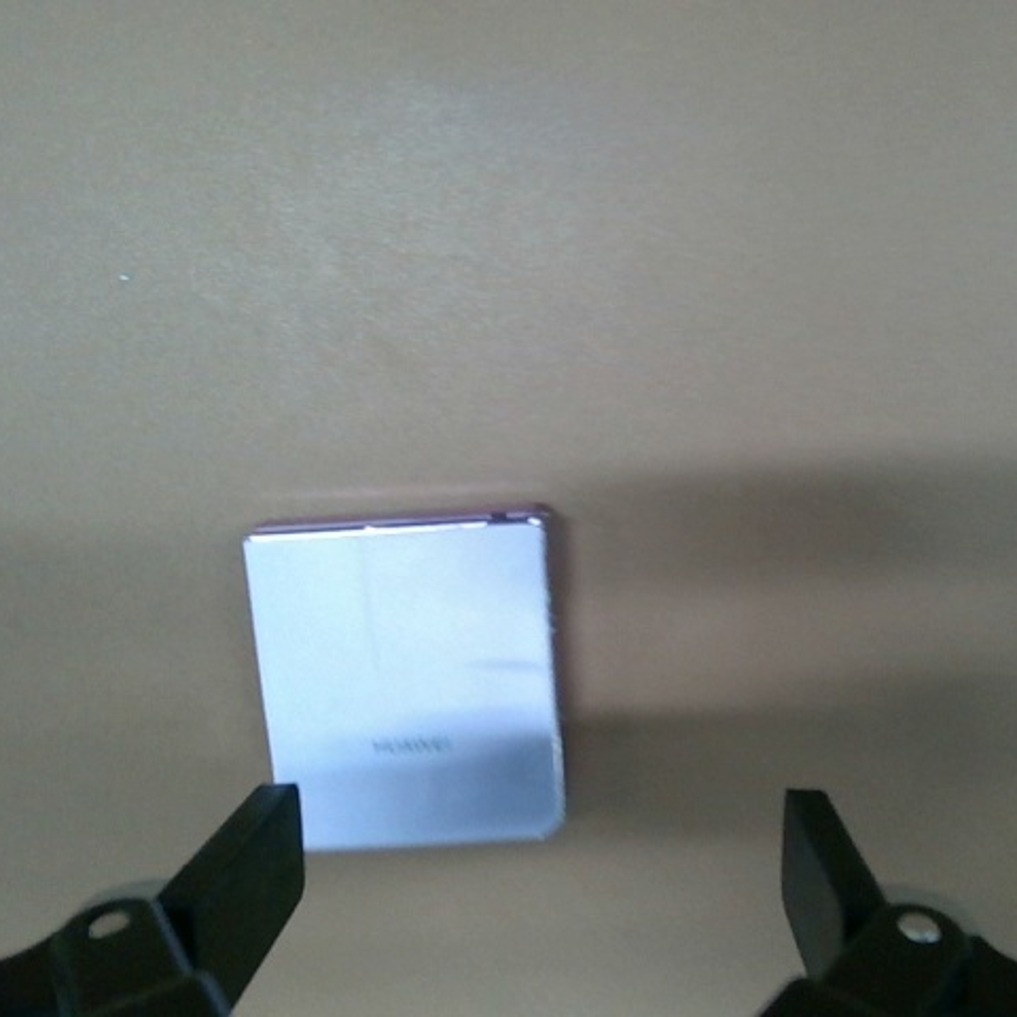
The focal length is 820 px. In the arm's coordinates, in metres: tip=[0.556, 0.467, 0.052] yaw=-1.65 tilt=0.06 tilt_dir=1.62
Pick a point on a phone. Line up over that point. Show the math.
Phone: pixel (403, 630)
Going straight down, the gripper lands at: (576, 705)
Offset right in the image ≈ -0.041 m
Offset up in the image ≈ 0.025 m
Image right, in the arm's axes = (cos(yaw), sin(yaw)) = (cos(-1.65), sin(-1.65)) = (-0.079, -0.997)
Image up, in the arm's axes = (-sin(yaw), cos(yaw)) = (0.997, -0.079)
Move = offset right · image right + offset up · image up = -0.041 · (-0.079, -0.997) + 0.025 · (0.997, -0.079) = (0.028, 0.039) m
Goal = tip + move = (0.556, 0.467) + (0.028, 0.039) = (0.584, 0.506) m
Length of the move = √(0.028² + 0.039²) = 0.048 m
Lined up before moving (within 0.02 m)? 0.048 ≥ 0.02, so no
